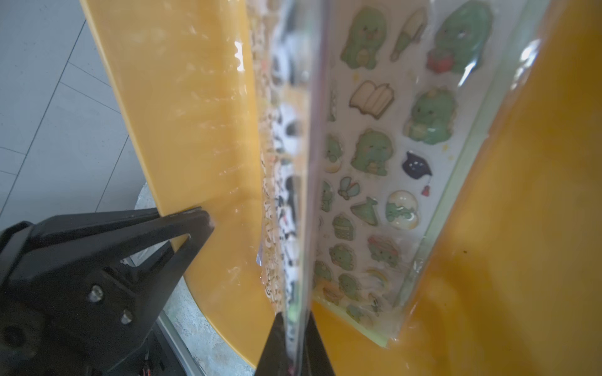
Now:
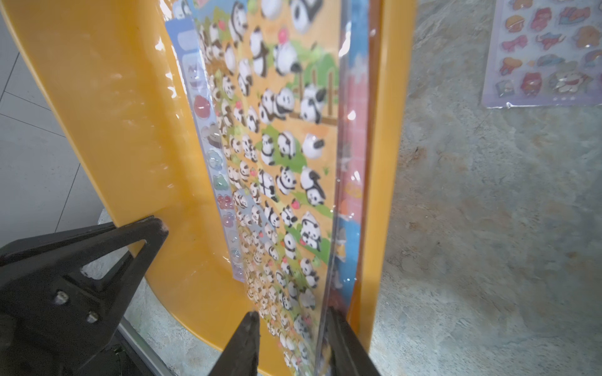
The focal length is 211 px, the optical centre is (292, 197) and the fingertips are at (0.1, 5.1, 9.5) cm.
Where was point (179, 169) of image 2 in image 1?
[232, 155]
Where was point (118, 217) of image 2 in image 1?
[164, 205]
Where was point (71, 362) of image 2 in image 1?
[101, 366]
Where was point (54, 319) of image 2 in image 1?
[86, 318]
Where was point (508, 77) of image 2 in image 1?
out of view
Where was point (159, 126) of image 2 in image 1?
[218, 102]
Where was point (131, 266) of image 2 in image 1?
[171, 262]
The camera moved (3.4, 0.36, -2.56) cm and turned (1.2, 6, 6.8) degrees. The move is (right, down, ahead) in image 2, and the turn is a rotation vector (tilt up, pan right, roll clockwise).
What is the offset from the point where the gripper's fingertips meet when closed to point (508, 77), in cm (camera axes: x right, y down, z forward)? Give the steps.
In image 1: out of view, so can't triangulate
Estimated depth ≈ 17.8 cm
Right of the camera ≈ 18.2 cm
Down from the camera ≈ -9.4 cm
Offset = (right, down, depth) - fingertips = (18.2, -9.4, 17.8) - (0.1, 5.1, 9.5) = (18.1, -14.5, 8.3) cm
Would closing now pinch that exact spot? no
